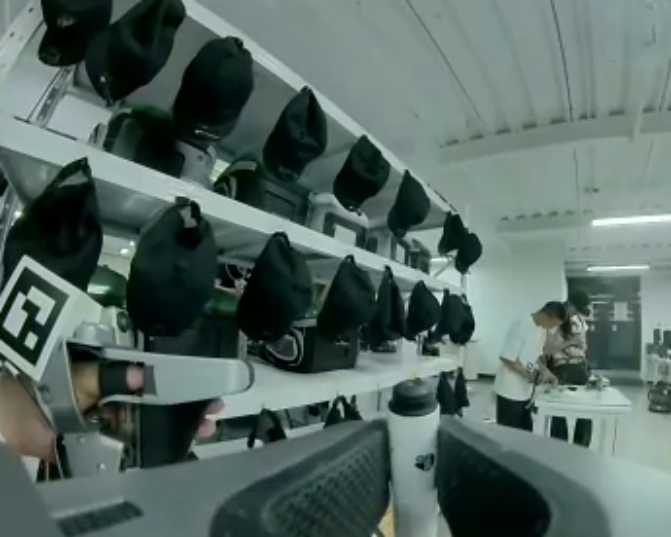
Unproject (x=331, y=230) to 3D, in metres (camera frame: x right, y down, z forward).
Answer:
(-0.016, -0.138, 1.078)

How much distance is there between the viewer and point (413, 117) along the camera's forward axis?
2.25m

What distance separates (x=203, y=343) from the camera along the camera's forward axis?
0.78 m

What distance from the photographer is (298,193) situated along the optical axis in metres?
1.00

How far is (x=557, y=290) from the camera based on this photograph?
12.509ft

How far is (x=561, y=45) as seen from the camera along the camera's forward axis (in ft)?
3.85

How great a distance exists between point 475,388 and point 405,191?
4.31m

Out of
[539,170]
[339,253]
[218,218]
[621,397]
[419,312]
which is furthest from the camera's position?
[539,170]

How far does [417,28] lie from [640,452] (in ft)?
13.03

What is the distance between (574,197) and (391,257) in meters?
3.15

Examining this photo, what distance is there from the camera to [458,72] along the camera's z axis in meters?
1.67

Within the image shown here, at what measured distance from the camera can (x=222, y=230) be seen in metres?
0.78

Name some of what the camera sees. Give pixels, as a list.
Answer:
- white pen [415,510]

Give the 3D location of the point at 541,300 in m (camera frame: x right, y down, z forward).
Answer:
(3.331, 0.525, 3.975)

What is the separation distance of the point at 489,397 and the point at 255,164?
14.456ft

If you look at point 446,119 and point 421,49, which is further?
point 446,119

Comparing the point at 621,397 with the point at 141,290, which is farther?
the point at 621,397

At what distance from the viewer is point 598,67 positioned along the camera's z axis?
117.1cm
